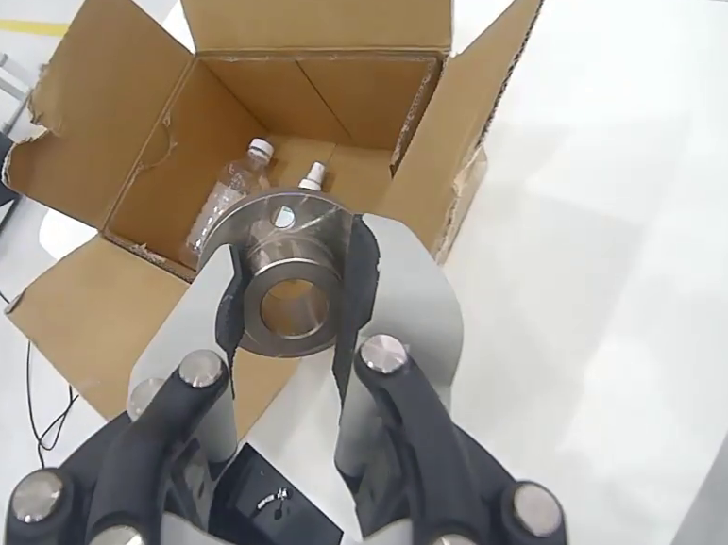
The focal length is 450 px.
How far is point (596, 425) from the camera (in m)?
0.336
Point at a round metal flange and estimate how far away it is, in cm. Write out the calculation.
Pixel: (290, 237)
Edge pixels: (262, 353), (282, 189)
Apparent size = sqrt((282 - 262)^2 + (353 - 189)^2) = 165 px
True size ≈ 4.9 cm
Distance from the camera = focal length * true size / apparent size = 450 * 4.9 / 165 = 13.4 cm
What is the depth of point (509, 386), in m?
0.378
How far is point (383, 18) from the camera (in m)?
0.341
